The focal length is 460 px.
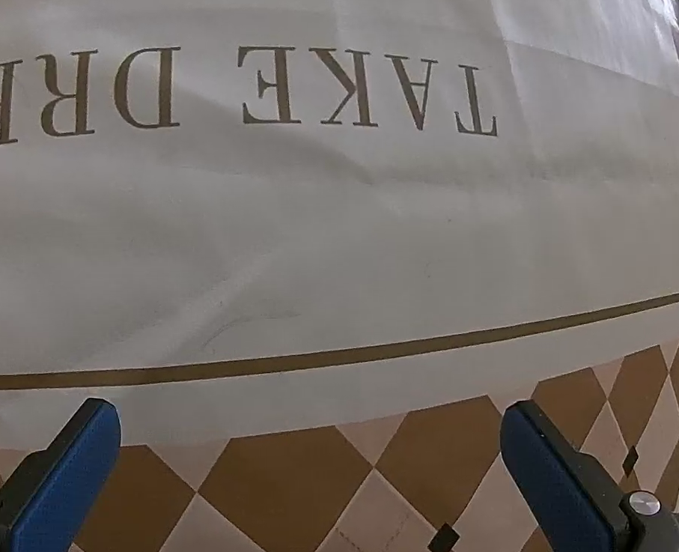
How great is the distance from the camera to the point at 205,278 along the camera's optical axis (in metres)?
0.133

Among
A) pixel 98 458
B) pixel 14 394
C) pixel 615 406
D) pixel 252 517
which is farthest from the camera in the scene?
pixel 615 406

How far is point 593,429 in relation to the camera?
0.613ft

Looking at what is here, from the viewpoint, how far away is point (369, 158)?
148mm

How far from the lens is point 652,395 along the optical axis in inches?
7.97

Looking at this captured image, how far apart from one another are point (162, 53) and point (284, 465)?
13.9 cm

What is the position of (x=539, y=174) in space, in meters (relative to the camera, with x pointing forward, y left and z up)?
(0.171, -0.081, 0.041)

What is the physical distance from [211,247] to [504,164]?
111mm

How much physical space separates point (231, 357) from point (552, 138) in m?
0.152

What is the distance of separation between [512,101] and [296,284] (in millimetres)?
113

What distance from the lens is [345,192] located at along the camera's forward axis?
0.479 ft

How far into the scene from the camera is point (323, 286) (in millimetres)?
144

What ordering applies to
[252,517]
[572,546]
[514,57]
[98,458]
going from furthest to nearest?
[514,57]
[252,517]
[98,458]
[572,546]

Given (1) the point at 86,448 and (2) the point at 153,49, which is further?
(2) the point at 153,49

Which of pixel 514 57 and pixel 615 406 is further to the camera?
pixel 615 406

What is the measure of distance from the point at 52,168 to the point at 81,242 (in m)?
0.025

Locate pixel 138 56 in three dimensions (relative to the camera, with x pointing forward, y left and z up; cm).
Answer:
(12.4, 6.2, 6.9)

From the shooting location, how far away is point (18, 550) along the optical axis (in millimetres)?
54

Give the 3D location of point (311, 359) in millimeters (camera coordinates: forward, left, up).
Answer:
(144, 9, -26)

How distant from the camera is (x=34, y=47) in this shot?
0.368 feet

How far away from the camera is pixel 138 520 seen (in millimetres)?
127

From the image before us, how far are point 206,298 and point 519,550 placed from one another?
0.180 meters

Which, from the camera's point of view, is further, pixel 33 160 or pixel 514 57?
pixel 514 57
